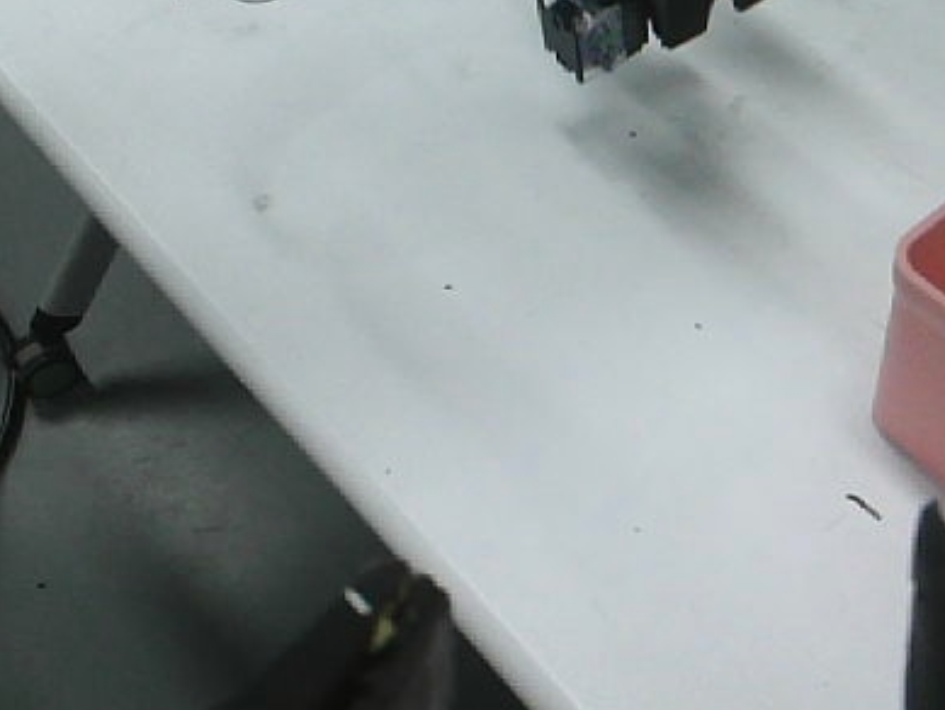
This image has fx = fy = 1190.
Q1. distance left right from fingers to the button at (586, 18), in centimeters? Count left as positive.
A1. 3.2

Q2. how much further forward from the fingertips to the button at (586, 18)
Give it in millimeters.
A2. 405

